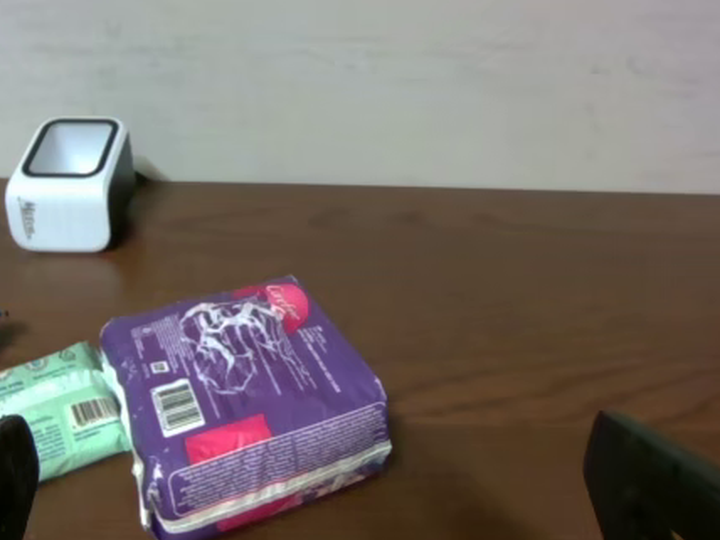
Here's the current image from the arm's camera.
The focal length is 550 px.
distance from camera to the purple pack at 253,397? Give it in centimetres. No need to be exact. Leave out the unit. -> 25
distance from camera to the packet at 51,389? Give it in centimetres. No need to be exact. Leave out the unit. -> 29
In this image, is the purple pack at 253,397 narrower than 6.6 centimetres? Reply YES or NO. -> NO.
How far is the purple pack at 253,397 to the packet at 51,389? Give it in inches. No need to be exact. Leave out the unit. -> 5
